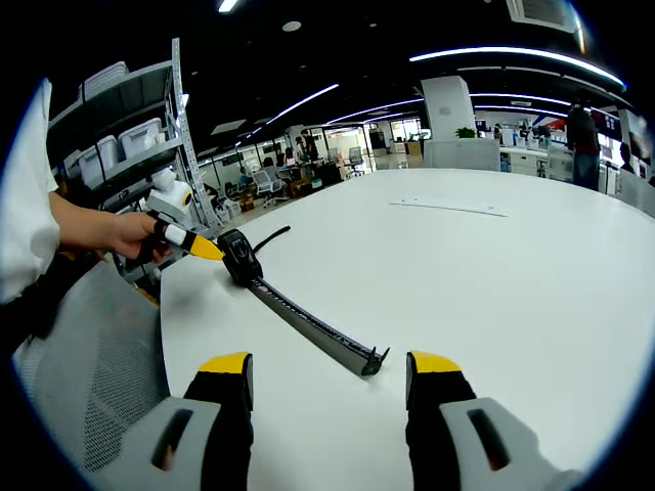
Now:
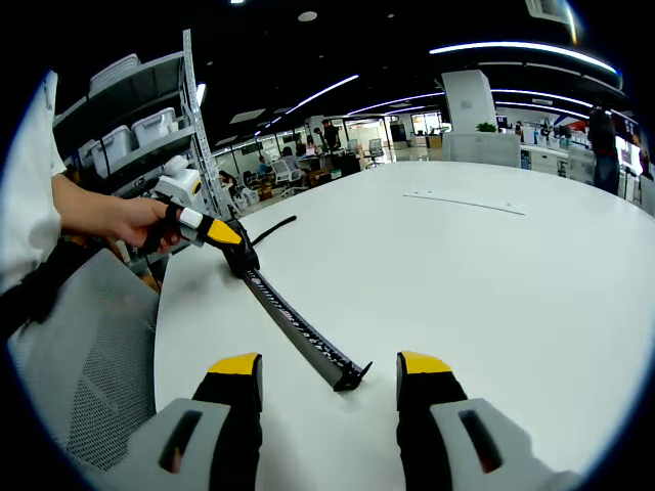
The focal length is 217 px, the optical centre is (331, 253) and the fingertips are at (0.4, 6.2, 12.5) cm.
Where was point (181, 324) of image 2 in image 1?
[189, 334]
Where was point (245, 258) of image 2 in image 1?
[249, 267]
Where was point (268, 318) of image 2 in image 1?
[284, 324]
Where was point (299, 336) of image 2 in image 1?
[319, 336]
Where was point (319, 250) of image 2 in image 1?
[319, 257]
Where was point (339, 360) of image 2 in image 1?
[361, 350]
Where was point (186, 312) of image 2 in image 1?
[192, 322]
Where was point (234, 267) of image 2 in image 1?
[238, 276]
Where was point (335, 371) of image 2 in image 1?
[358, 361]
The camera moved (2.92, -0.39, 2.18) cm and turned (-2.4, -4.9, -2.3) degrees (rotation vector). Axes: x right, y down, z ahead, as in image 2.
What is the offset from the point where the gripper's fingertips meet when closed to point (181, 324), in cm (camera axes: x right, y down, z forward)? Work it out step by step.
In image 1: (189, 334)
Lens distortion: too large to triangulate
Depth ≈ 23.8 cm
Right of the camera ≈ -20.9 cm
Down from the camera ≈ 10.0 cm
Offset = (right, down, depth) − fingertips = (-20.9, 10.0, 23.8) − (0.4, 6.2, 12.5) = (-21.3, 3.8, 11.3) cm
Between the fingers? no
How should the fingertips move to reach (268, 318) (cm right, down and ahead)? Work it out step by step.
In image 1: (284, 324)
Lens distortion: small
Without the rotation = (284, 324) rotated by (2.4, 4.9, 2.3) degrees = (301, 312)
Parallax in x = 301 − 268 = 33 px
Pixels from centre = 301 − 331 = -30 px
Depth = (focal length × move right − pixels from centre × move ahead) / parallax = (217 × 2.92 − (-30) × 2.18) / 33 = (633.64 − (-65.4)) / 33 = 699.04 / 33 = 21.2 cm
Right of the camera ≈ -6.5 cm
Down from the camera ≈ 6.8 cm
Offset = (right, down, depth) − fingertips = (-6.5, 6.8, 21.2) − (0.4, 6.2, 12.5) = (-6.9, 0.6, 8.7) cm
Between the fingers? no
